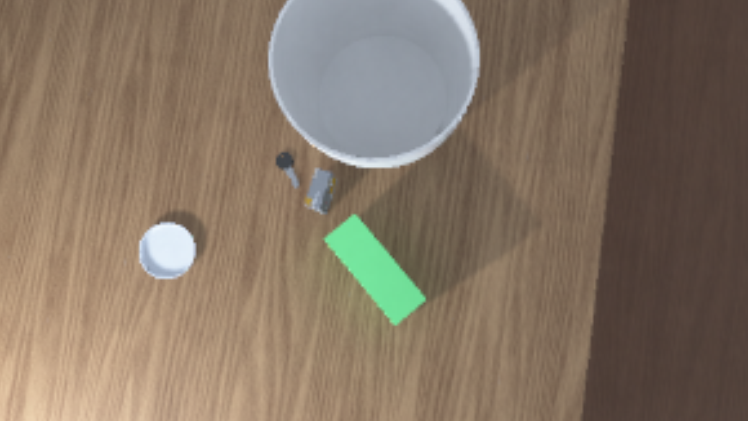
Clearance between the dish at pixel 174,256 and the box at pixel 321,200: 12.4 cm
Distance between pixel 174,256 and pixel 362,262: 20.5 cm
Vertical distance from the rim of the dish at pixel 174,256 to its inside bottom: 0.7 cm
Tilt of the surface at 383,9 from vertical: 12 degrees
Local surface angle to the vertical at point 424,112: 89 degrees
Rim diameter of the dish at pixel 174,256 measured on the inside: 5.5 cm
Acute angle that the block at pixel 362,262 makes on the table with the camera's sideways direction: 50 degrees
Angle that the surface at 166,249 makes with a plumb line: 90 degrees
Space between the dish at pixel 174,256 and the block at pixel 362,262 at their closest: 13.8 cm
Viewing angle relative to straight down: 7 degrees
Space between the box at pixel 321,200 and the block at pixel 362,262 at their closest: 2.5 cm
